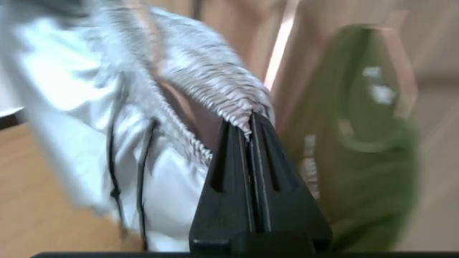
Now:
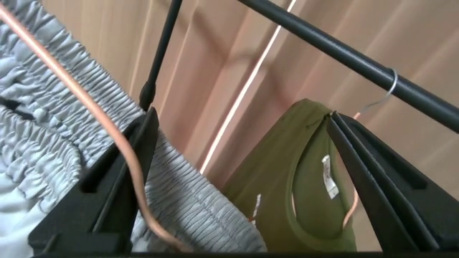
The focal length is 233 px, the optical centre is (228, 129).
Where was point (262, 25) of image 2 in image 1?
out of view
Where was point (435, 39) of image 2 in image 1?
out of view
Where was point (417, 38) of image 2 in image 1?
out of view
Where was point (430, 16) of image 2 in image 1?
out of view
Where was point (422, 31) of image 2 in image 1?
out of view
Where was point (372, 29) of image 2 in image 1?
out of view
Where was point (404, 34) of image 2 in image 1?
out of view
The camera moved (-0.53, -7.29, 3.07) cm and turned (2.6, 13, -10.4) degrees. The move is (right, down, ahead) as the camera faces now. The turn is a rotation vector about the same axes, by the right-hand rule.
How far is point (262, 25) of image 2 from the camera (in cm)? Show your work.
Same point in image 1: out of view, so can't triangulate
Depth by eye ~ 43.1 cm
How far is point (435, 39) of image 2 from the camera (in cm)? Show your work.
Same point in image 1: out of view, so can't triangulate
Depth by eye ~ 30.7 cm
